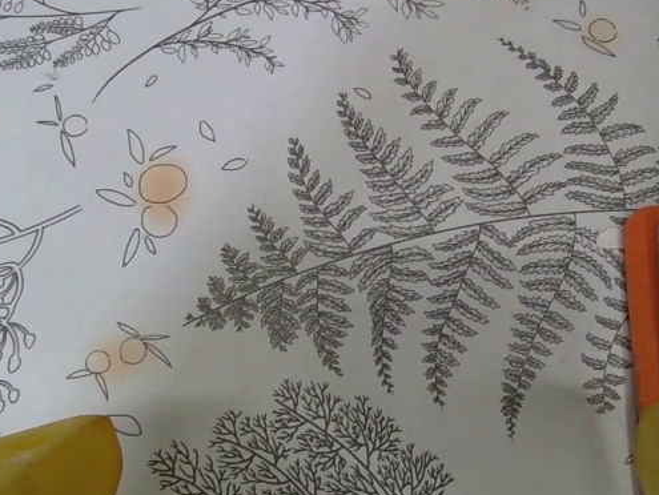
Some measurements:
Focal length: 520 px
point 228,234 → point 169,96 length (centimetres) = 4.3
viewer distance to point 176,289 (centimetres) = 13.4
point 430,204 z distance from camera (centimetres) = 13.2
